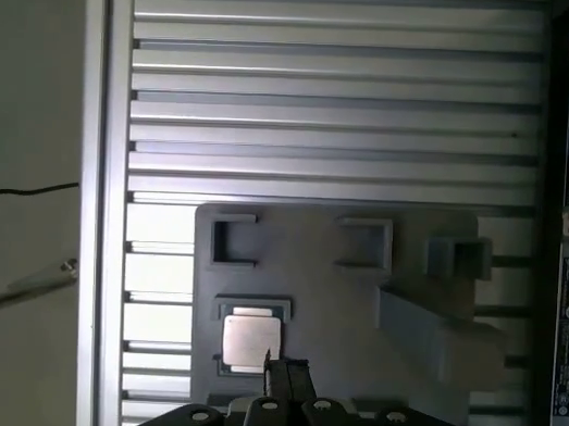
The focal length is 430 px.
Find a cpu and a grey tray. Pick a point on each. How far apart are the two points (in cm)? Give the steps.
Cpu: at (252, 341), depth ≈ 31.8 cm
Grey tray: at (339, 252), depth ≈ 32.9 cm
Offset in the image plane ≈ 9.4 cm
Depth offset = 32.9 - 31.8 = 1.1 cm
Total distance = √(offset in the image plane² + depth offset²) = √(9.4² + 1.1²) = 9.5 cm
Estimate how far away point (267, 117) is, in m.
0.334
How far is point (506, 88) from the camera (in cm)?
32.9
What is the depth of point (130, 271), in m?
0.340
